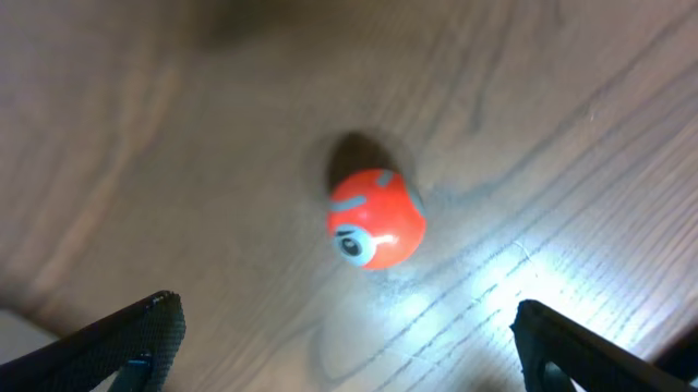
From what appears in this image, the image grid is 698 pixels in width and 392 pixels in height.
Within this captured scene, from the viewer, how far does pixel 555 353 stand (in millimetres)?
78

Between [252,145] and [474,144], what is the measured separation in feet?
0.485

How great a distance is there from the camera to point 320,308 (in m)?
0.265

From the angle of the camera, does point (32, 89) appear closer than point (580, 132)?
No

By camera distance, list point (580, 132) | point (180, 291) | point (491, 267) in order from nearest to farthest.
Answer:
point (580, 132) → point (491, 267) → point (180, 291)

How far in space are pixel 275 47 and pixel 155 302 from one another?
185 millimetres

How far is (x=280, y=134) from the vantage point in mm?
239

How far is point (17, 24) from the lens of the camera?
0.240 meters

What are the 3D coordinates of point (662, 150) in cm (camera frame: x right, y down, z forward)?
(19.6, -2.7, 21.7)

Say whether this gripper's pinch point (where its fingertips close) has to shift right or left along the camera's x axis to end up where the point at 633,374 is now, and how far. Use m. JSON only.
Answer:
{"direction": "right", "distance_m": 0.049}

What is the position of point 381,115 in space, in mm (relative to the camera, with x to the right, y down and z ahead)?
(23, -51, 230)

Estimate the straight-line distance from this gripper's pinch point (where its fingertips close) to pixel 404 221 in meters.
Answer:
0.102

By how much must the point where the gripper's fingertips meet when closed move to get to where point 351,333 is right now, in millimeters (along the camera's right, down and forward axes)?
(5, 70, 172)

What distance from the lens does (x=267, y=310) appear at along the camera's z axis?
0.883 ft

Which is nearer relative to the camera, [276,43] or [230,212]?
[276,43]

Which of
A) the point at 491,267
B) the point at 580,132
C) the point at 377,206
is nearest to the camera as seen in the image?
the point at 377,206

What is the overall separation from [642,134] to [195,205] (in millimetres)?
298

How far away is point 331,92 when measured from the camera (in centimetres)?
23.0

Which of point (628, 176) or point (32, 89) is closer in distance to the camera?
point (628, 176)

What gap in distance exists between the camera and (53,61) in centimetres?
24.3

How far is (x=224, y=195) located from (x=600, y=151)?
0.251 meters

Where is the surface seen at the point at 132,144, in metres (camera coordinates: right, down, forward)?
(-0.152, -0.036, 0.251)

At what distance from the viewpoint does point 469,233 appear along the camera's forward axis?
241 millimetres

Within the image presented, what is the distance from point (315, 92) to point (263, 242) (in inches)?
4.43

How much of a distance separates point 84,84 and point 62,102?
0.023 metres

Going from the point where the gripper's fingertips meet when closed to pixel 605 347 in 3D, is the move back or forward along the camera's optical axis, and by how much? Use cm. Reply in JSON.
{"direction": "back", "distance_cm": 2.7}

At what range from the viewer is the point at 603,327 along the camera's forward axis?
24.5 centimetres
